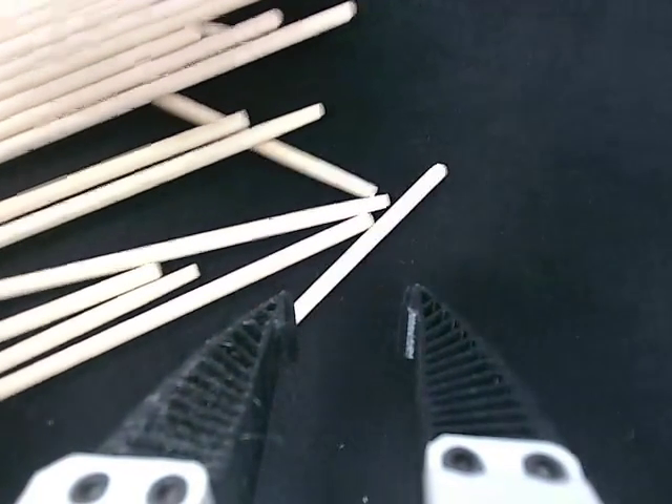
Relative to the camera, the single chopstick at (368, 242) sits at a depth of 17 cm.
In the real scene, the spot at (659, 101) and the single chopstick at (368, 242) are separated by 13 cm, point to point.
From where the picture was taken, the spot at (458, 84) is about 18 cm away.
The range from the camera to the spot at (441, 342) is 11 cm.
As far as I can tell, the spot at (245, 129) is 17 cm from the camera.
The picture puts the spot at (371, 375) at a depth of 16 cm.
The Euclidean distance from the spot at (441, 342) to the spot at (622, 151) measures 12 cm.
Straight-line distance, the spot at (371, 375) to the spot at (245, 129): 10 cm.
